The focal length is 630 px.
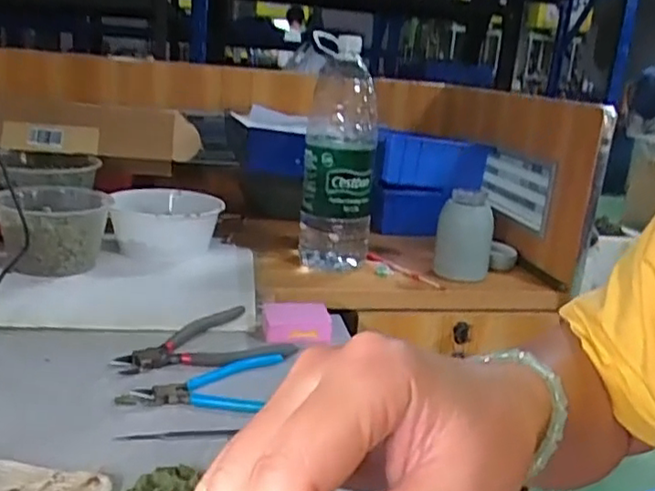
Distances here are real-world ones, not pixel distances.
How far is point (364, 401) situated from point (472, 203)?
769mm

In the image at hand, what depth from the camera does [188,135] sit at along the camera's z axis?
3.792ft

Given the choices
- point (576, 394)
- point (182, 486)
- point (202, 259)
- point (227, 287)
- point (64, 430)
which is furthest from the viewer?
point (202, 259)

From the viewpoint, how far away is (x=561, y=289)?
916 millimetres

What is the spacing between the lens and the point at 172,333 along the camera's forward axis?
70.0 cm

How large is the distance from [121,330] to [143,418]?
0.183 metres

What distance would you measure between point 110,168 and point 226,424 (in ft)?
2.092

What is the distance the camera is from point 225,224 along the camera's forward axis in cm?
117.1

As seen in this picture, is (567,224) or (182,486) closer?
(182,486)

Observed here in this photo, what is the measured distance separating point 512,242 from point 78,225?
650 millimetres

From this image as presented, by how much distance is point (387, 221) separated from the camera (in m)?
1.135

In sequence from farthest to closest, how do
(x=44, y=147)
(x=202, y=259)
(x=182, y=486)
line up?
(x=44, y=147)
(x=202, y=259)
(x=182, y=486)

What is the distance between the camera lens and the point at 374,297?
85.9cm

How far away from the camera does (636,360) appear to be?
32.8 centimetres

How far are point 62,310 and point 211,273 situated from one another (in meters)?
0.192

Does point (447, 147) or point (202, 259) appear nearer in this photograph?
point (202, 259)

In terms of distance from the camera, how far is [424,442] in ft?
0.614

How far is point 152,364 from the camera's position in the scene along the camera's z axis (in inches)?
24.21

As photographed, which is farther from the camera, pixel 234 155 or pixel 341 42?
pixel 234 155

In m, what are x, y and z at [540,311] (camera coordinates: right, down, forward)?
(0.304, 0.095, 0.904)

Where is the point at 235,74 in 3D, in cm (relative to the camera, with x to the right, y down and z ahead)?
(-19.6, -36.4, 134.5)

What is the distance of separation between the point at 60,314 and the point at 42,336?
0.052 metres

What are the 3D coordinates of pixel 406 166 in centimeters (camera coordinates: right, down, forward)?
(13.5, -13.6, 108.7)
